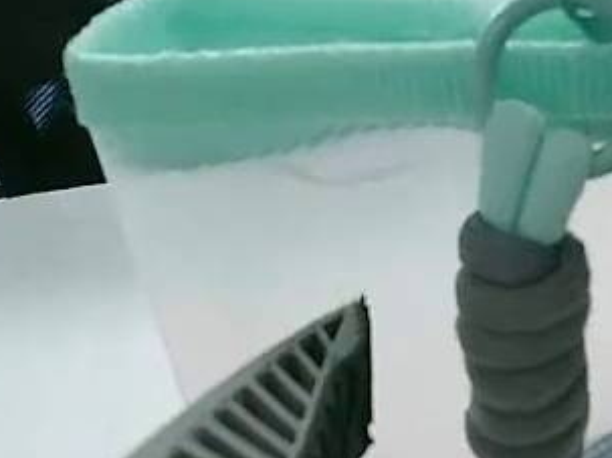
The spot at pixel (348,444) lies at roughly 11.8 cm from the camera.
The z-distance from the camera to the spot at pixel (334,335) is 12.5 cm.
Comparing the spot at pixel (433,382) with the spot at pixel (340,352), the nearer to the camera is the spot at pixel (340,352).
